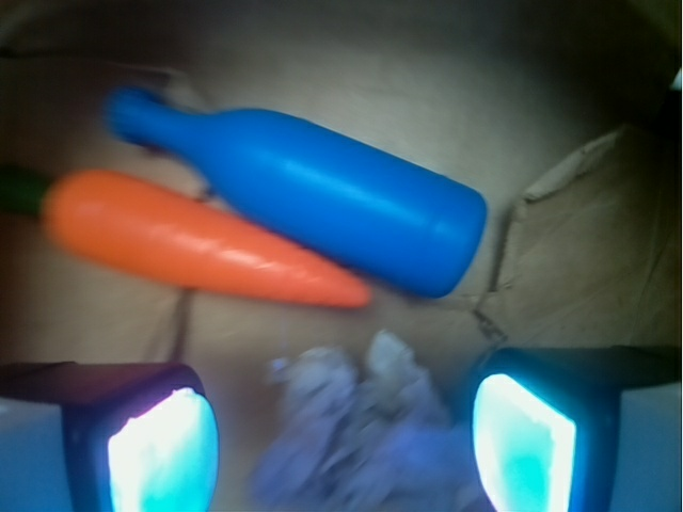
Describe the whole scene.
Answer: A blue bottle-shaped object and a shiny orange carrot with a green top lie side by side on a worn, creased brown surface that looks like cardboard. Below them is a crumpled whitish item, between two gripper fingers with brightly glowing bluish inner faces. The image is slightly blurry and the corners are dark.
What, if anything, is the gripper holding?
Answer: Nothing
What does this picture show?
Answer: A gripper's wrist camera looks down at a blue bottle-shaped object, an orange carrot and a crumpled pale item on a brown cardboard-like surface.
Can you measure the orange carrot near 204,240 to the point near 358,432? Reply in plain English.
Answer: The actual distance between the orange carrot near 204,240 and the point near 358,432 is close to 6.3 cm.
I want to know how far the blue bottle near 332,196 is from the camera. Reply in plain English.
Answer: The distance between the lens and the blue bottle near 332,196 is 9.1 cm.
